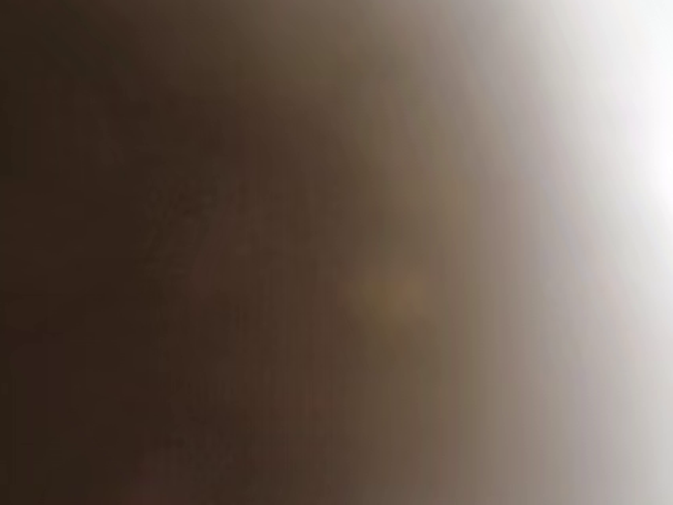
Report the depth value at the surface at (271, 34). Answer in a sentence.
I'd say 6.8 centimetres.
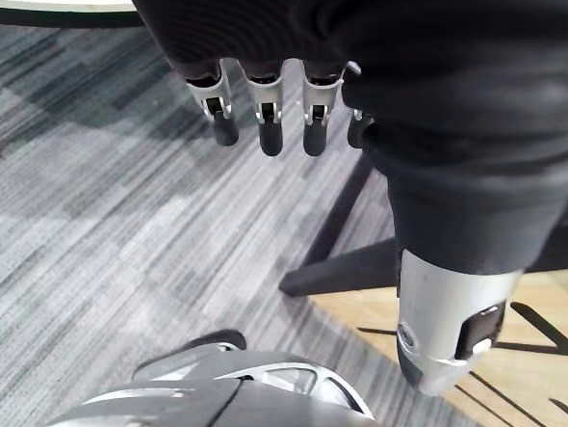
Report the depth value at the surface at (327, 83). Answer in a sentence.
I'd say 14.0 centimetres.
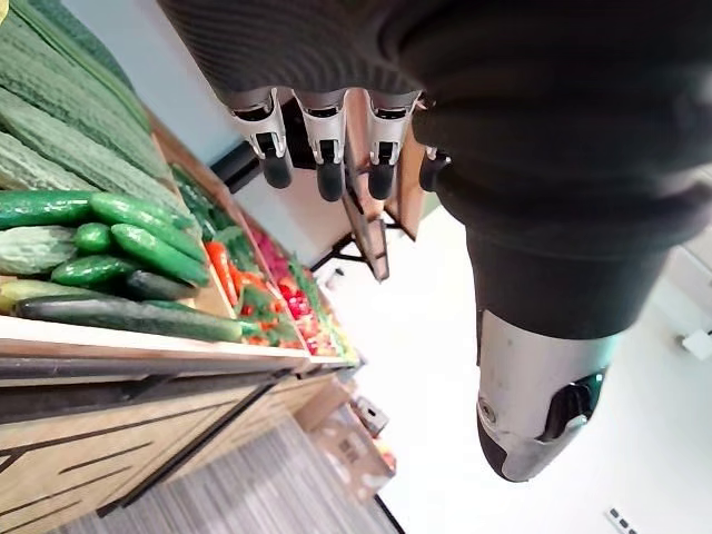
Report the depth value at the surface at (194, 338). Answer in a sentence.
I'd say 40.2 centimetres.
